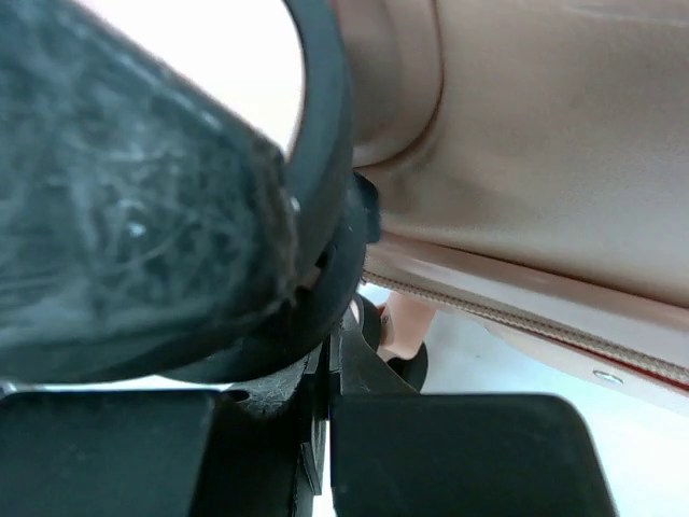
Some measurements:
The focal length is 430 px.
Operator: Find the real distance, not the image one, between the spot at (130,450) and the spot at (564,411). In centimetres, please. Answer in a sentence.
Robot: The spot at (564,411) lies at a distance from the spot at (130,450) of about 3.3 cm.
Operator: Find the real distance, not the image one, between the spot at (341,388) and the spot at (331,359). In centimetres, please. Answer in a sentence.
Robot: The spot at (331,359) lies at a distance from the spot at (341,388) of about 1.9 cm.
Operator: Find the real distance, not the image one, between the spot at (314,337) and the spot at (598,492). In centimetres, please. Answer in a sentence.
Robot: The spot at (598,492) lies at a distance from the spot at (314,337) of about 7.6 cm.
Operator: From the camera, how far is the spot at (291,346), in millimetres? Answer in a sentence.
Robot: Measured from the camera, the spot at (291,346) is 95 mm away.
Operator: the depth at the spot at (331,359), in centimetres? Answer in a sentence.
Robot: The spot at (331,359) appears at a camera distance of 9.8 cm.
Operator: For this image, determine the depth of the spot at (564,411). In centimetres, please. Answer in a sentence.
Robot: Along the camera's viewing axis, the spot at (564,411) is 3.3 cm out.
